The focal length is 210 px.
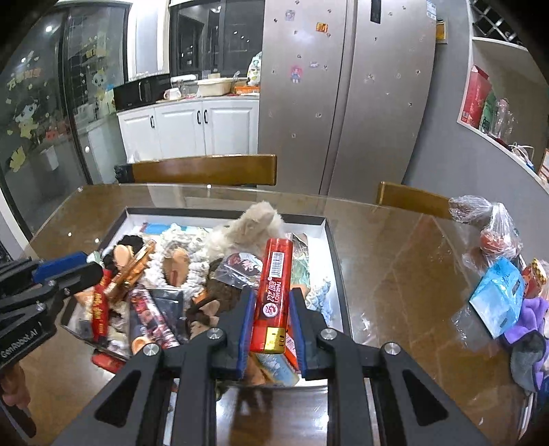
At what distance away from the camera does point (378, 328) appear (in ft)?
0.69

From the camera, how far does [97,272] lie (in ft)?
0.40

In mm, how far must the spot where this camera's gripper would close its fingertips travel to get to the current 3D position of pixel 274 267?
18

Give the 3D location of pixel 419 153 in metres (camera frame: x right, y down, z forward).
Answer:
(0.874, -0.490, 0.939)

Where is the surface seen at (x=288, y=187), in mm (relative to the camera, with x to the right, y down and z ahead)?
(109, -301, 1248)

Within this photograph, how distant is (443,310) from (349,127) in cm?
100.5

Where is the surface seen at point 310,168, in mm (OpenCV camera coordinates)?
(225, -392, 1144)

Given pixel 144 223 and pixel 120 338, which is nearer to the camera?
pixel 120 338

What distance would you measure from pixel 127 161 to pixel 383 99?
202.5 cm

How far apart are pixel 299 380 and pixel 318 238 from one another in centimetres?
18.6

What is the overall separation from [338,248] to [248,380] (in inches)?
8.75

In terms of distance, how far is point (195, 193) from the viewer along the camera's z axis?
38.5 cm

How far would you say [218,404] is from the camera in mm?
147

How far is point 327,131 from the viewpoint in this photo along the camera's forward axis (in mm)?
980

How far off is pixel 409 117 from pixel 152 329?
129.7 centimetres

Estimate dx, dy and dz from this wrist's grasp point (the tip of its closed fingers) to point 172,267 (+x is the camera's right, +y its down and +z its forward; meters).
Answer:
(-0.095, -0.007, 0.055)

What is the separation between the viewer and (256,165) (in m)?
0.46

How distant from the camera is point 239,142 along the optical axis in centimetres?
148.2

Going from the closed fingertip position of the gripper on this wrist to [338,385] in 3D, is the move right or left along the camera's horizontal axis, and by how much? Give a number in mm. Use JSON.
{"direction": "right", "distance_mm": 19}

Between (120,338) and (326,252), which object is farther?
(326,252)

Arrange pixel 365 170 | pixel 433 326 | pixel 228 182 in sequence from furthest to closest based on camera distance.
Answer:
pixel 365 170 > pixel 228 182 > pixel 433 326

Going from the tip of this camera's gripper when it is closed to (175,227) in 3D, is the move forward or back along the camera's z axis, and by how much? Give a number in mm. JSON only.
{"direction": "forward", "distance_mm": 57}

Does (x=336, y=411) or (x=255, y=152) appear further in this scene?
(x=255, y=152)

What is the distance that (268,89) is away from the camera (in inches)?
33.83

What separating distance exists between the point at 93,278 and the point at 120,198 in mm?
342

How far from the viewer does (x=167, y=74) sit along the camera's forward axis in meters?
1.27

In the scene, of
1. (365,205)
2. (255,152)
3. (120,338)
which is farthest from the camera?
(255,152)
